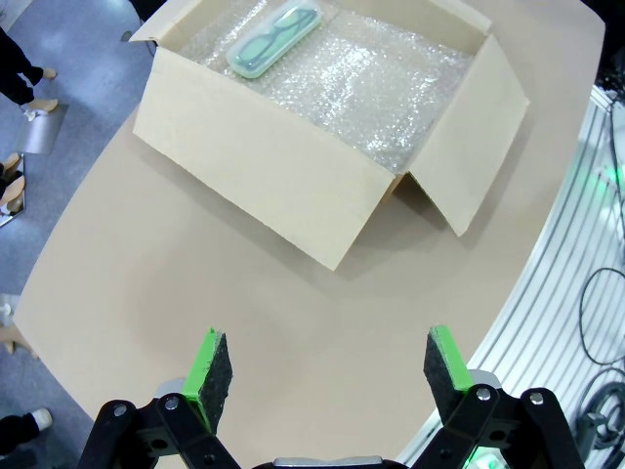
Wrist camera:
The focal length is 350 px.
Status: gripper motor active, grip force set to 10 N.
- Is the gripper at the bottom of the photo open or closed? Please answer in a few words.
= The gripper is open.
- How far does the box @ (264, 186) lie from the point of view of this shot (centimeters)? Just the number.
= 39.5
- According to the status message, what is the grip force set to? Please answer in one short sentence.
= The grip force is set to 10 N.
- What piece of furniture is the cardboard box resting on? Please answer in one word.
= Table
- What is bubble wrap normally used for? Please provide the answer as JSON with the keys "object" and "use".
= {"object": "bubble wrap", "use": "cushioning and protecting items during packing or shipping"}
